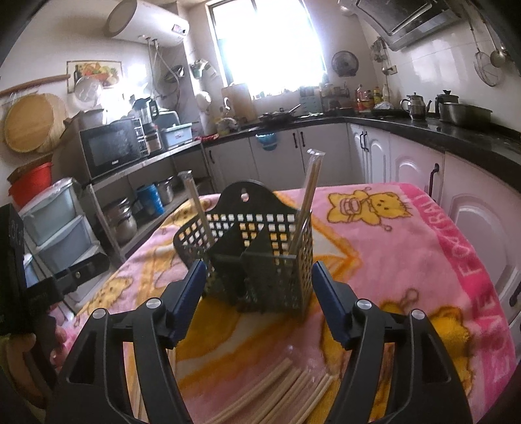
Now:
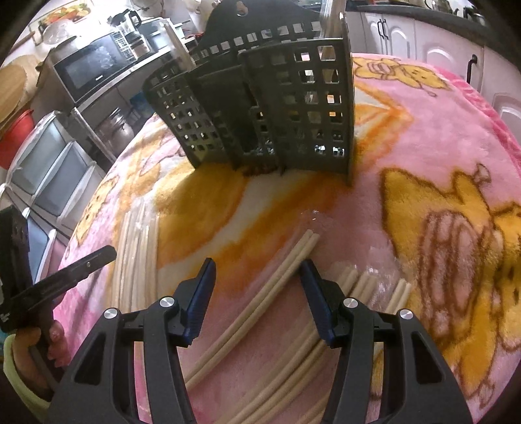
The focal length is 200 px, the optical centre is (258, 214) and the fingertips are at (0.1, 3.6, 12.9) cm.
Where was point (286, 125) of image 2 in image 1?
[265, 290]
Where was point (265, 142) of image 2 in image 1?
[252, 294]
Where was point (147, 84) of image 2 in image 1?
[176, 238]
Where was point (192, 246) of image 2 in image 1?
[202, 351]
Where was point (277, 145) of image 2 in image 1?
[260, 298]
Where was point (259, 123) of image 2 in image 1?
[249, 286]
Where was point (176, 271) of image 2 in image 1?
[190, 364]
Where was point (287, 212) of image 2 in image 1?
[263, 337]
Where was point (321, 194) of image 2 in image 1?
[285, 328]
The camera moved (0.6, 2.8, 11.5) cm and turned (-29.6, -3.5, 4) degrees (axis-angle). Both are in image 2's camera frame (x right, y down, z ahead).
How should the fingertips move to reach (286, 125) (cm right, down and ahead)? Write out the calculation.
In image 1: (265, 290)
Lens distortion: too large to triangulate
Depth by eye ≈ 13.3 cm
Right of the camera ≈ 2.0 cm
Down from the camera ≈ -6.4 cm
Offset = (right, down, depth) - fingertips = (2.0, -6.4, 13.3) - (0.1, 3.6, 12.9) = (1.9, -10.0, 0.4) cm
Between the fingers? no
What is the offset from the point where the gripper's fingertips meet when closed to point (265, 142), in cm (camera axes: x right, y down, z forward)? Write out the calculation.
In image 1: (252, 294)
Lens distortion: too large to triangulate
Depth by eye ≈ 15.6 cm
Right of the camera ≈ 0.5 cm
Down from the camera ≈ -5.8 cm
Offset = (right, down, depth) - fingertips = (0.5, -5.8, 15.6) - (0.1, 3.6, 12.9) = (0.4, -9.4, 2.7) cm
Between the fingers? no
